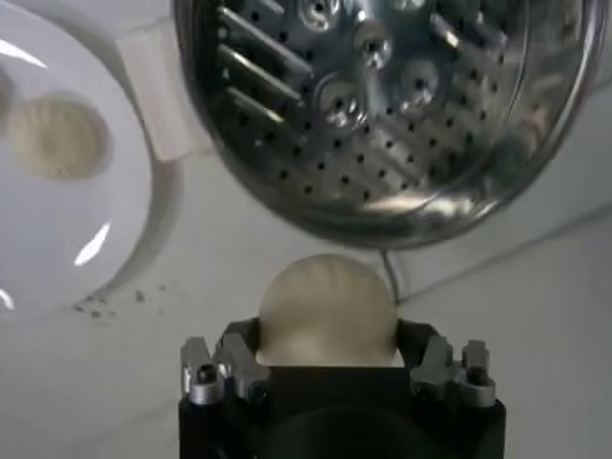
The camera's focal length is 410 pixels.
est. distance the bun @ <325, 309> to the open steamer @ <405, 114> = 19.5 centimeters.
est. distance the surface at <570, 358> to the plate @ <43, 251> = 79.4 centimeters.
est. distance the surface at <323, 121> to the surface at <77, 233> = 30.9 centimeters.
est. distance the surface at <534, 116> to the surface at <517, 94> = 3.6 centimeters.
